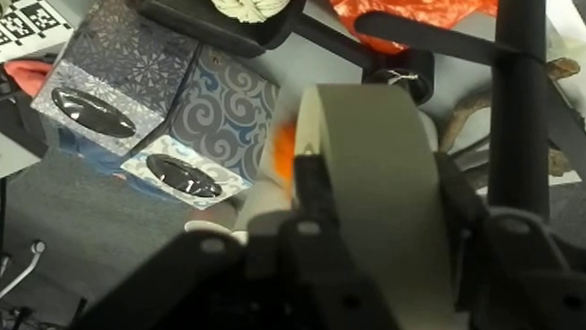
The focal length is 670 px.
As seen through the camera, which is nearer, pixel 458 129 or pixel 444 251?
pixel 444 251

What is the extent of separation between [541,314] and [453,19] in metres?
0.53

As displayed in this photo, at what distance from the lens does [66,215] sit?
3.36 metres

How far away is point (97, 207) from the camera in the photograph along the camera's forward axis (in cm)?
317.7

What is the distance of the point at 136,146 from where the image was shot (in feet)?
2.33

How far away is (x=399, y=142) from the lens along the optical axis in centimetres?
16.6

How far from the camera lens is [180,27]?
26.15 inches

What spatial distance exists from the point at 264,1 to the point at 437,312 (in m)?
0.46

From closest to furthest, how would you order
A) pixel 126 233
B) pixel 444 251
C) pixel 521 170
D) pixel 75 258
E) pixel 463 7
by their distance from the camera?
pixel 444 251, pixel 521 170, pixel 463 7, pixel 126 233, pixel 75 258

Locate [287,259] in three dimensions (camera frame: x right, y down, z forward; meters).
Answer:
(-0.001, 0.016, 0.119)

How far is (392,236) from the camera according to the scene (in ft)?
0.50

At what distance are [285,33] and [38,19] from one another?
0.36m

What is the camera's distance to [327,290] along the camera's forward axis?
0.10m

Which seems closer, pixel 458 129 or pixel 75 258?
pixel 458 129

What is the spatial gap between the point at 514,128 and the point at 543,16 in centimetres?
6.4

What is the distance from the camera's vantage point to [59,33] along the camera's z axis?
0.80m

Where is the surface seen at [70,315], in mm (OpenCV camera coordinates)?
(-1559, 1051, 4662)

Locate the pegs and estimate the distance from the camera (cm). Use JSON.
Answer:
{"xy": [433, 36], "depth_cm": 23.8}
